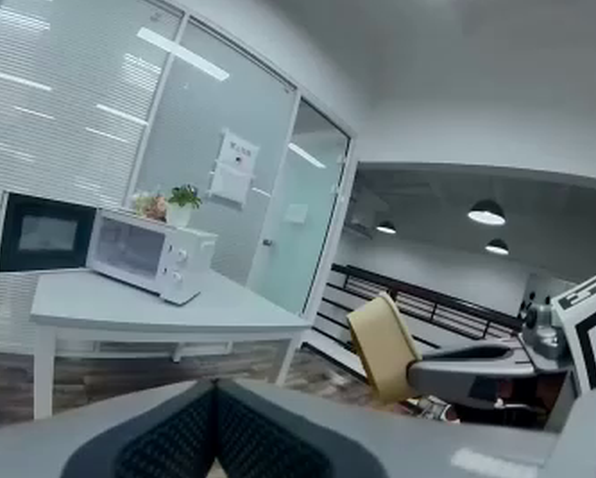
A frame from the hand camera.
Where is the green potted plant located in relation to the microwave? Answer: The green potted plant is on top of the microwave.
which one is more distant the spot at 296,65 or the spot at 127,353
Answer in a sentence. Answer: Measured from the camera, the farther of the spot at 296,65 and the spot at 127,353 is the spot at 296,65.
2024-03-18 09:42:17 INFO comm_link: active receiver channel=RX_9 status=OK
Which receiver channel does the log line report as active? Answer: RX_9
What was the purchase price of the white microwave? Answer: The price of the microwave cannot be determined from the photo.
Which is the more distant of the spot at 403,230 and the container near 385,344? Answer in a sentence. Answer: Between the spot at 403,230 and the container near 385,344, the more distant from the lens is the spot at 403,230.
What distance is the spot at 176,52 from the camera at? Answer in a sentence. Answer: From the look of it, the spot at 176,52 is 4.7 ft from the camera.
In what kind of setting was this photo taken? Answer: An indoor, office-like room.
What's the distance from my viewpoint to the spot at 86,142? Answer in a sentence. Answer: The camera is separated from the spot at 86,142 by 3.7 ft.
